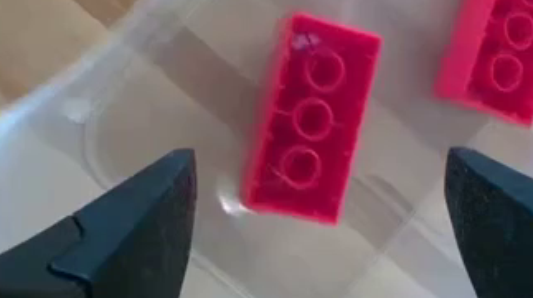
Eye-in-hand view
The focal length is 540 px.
In reality, the red block at pixel [296, 176] is 3.2 centimeters wide.
The estimated length of the red block at pixel [296, 176] is 6.3 centimeters.
The z-distance from the camera to the red block at pixel [296, 176] is 17.2 centimeters.
